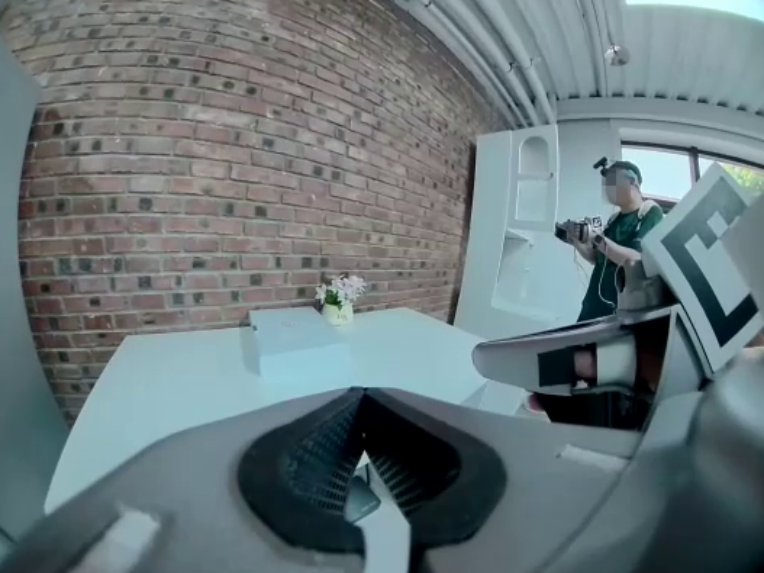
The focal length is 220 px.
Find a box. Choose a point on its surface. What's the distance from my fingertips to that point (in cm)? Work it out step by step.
Where the fingertips would meet: pixel (370, 383), depth ≈ 11.0 cm
Box: pixel (295, 343), depth ≈ 54.3 cm
Ahead = object depth − fingertip depth = 54.3 − 11.0 = 43.3 cm
Right of the fingertips ≈ -16.4 cm
Down from the fingertips ≈ 10.3 cm
Total distance = √(ahead² + right² + down²) = √(43.3² + (-16.4)² + 10.3²) = 47.4 cm
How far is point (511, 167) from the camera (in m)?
1.09
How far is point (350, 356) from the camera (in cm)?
62.9
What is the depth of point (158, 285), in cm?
53.9
